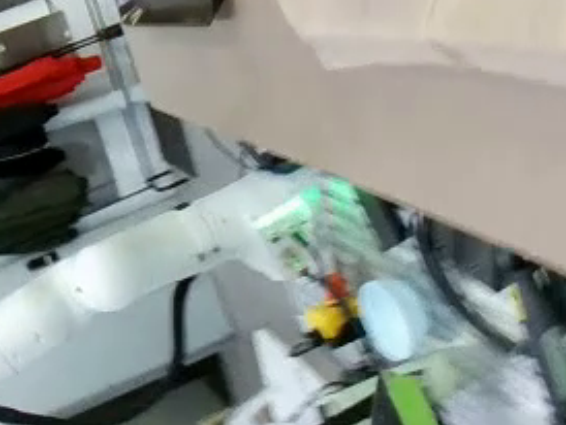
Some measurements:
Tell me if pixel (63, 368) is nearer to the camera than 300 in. Yes
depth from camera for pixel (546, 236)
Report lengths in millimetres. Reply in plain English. The z-distance from the camera to pixel (546, 236) is 482 mm.
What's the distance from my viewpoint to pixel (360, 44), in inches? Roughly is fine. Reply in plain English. The depth of pixel (360, 44) is 23 in.
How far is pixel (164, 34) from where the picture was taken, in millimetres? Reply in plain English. The camera is separated from pixel (164, 34) by 1040 mm.
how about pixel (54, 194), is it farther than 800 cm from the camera No
